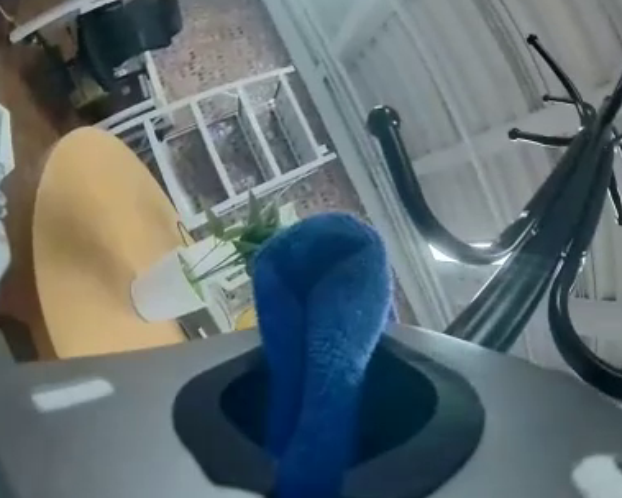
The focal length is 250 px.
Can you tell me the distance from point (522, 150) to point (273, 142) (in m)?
2.303

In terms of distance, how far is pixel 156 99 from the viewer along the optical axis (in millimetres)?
1661

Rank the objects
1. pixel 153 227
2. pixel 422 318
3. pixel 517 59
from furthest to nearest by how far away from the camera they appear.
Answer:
pixel 422 318 > pixel 517 59 > pixel 153 227

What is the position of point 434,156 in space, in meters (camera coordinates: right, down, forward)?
(1.108, -0.797, 1.953)

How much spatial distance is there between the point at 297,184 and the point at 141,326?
2384 millimetres

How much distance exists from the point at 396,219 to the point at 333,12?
2.469 m

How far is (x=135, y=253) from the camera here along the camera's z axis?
0.420 metres

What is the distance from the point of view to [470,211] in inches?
82.84

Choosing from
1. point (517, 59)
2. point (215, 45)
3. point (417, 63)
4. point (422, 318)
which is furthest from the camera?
point (422, 318)

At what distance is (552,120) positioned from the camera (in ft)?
3.091

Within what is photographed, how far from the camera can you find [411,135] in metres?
2.285

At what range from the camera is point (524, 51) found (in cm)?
93.0

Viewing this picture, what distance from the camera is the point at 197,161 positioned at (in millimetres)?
2313

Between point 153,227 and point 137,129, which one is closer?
point 153,227

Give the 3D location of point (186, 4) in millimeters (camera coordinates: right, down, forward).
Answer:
(-1609, -2775, 1923)

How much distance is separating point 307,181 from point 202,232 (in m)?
1.201

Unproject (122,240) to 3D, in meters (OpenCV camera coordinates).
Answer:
(-0.330, -0.001, 0.389)

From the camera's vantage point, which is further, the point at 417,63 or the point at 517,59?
the point at 417,63

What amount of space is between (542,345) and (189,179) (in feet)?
13.479

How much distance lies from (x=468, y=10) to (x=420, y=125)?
1159 millimetres

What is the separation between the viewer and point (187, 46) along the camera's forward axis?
2.058m

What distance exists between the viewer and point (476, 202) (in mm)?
1990

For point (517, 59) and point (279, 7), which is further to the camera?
point (279, 7)
